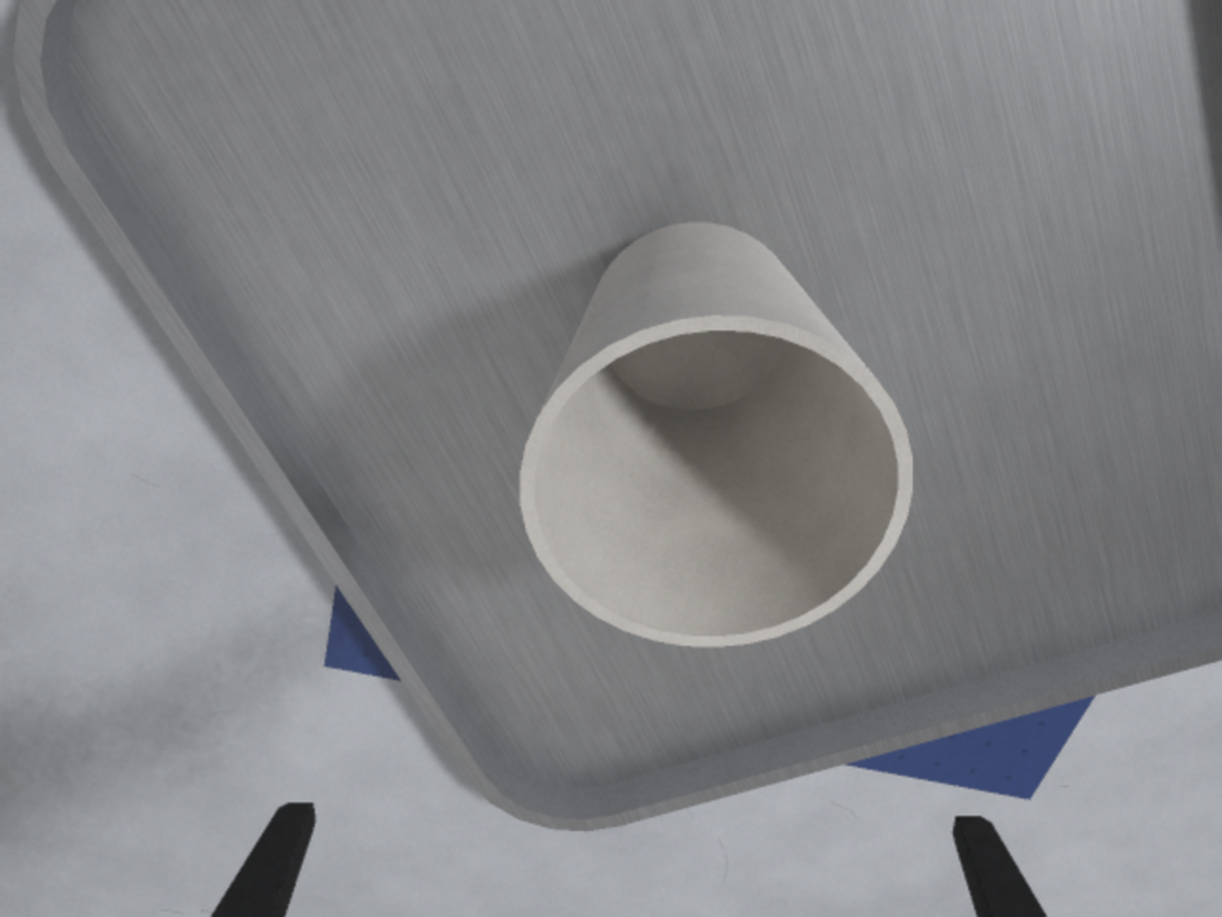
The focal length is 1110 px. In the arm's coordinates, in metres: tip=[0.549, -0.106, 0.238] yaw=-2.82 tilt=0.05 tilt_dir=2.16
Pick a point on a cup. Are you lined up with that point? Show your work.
Cup: pixel (713, 449)
Going straight down, the gripper lands at: (630, 328)
Error right in the image ≈ 0.022 m
Error up in the image ≈ -0.027 m
Image right, in the arm's axes = (cos(yaw), sin(yaw)) = (cos(-2.82), sin(-2.82)) = (-0.949, -0.316)
Image up, in the arm's axes = (-sin(yaw), cos(yaw)) = (0.316, -0.949)
Move = error right · image right + error up · image up = 0.022 · (-0.949, -0.316) + (-0.027) · (0.316, -0.949) = (-0.029, 0.019) m
Target = tip + move = (0.549, -0.106) + (-0.029, 0.019) = (0.520, -0.087) m
Distance to move = √((-0.029)² + 0.019²) = 0.035 m
Lined up (within 0.02 m)? 0.035 ≥ 0.02, so no
